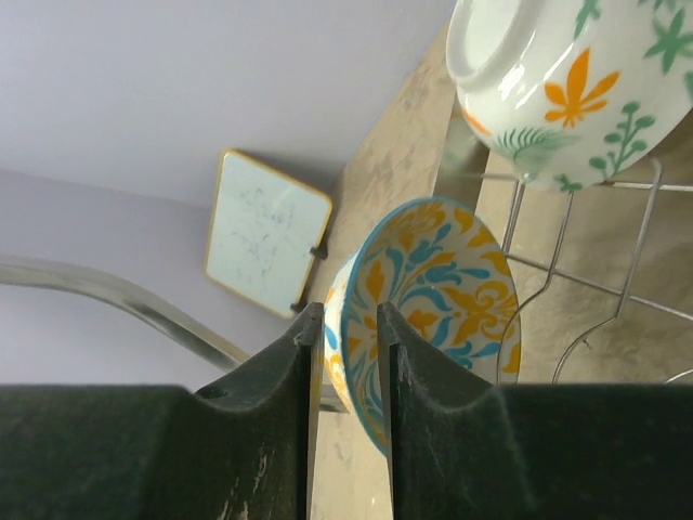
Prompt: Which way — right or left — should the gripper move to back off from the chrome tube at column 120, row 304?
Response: Right

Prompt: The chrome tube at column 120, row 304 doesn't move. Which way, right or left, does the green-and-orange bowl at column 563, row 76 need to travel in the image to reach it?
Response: Left

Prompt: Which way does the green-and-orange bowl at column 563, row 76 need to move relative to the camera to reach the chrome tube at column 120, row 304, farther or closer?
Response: Farther

